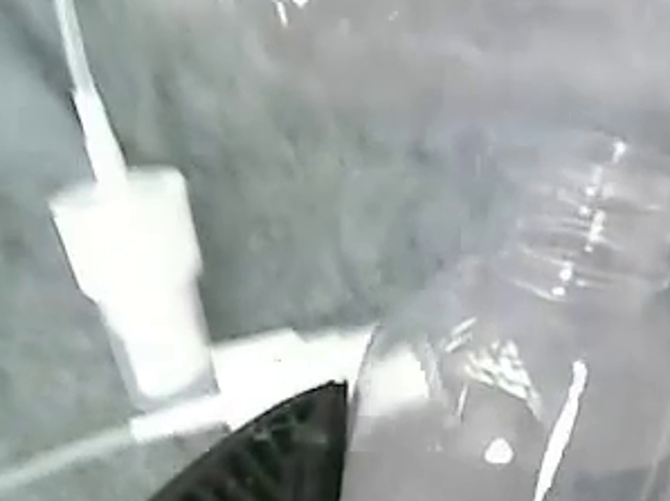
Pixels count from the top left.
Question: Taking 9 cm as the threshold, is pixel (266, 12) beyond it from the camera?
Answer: Yes.

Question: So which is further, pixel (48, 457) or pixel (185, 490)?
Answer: Pixel (48, 457).

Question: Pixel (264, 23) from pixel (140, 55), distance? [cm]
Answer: 2.4 cm.

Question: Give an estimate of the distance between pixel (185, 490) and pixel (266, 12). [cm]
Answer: 11.9 cm.

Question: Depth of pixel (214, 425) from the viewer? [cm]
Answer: 20.8 cm.

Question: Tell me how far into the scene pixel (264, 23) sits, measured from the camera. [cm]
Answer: 20.3 cm.

